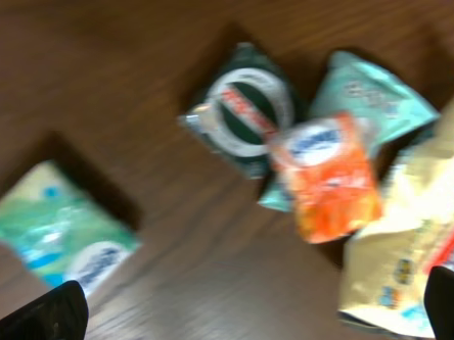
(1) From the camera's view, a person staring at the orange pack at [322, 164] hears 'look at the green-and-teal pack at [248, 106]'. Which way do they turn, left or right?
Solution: left
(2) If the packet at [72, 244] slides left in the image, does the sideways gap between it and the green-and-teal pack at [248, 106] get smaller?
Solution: no
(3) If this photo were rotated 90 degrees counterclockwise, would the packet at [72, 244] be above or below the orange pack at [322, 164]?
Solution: below
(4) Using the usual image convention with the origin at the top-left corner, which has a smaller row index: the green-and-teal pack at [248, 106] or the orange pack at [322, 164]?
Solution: the green-and-teal pack
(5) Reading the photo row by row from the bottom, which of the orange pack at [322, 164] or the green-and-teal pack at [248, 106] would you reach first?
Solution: the orange pack
